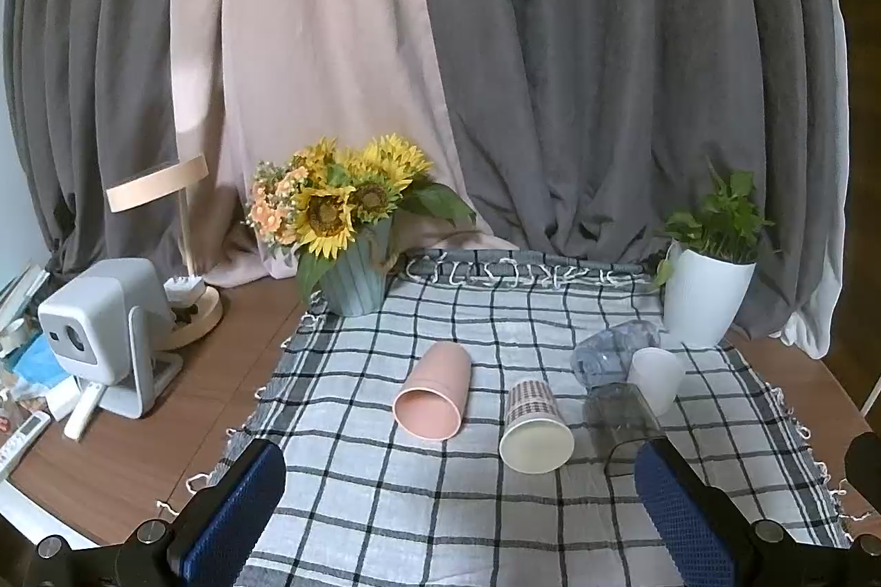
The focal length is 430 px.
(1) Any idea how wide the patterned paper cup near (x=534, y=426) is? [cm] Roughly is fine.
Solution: 6 centimetres.
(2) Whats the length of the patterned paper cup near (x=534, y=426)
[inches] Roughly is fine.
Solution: 4 inches.
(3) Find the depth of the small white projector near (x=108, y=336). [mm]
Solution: 391 millimetres.
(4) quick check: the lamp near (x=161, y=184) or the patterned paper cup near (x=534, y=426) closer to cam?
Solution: The patterned paper cup.
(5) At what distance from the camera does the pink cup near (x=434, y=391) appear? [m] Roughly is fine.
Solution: 0.42 metres.
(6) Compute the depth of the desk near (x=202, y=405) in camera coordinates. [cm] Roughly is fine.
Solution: 49 centimetres.
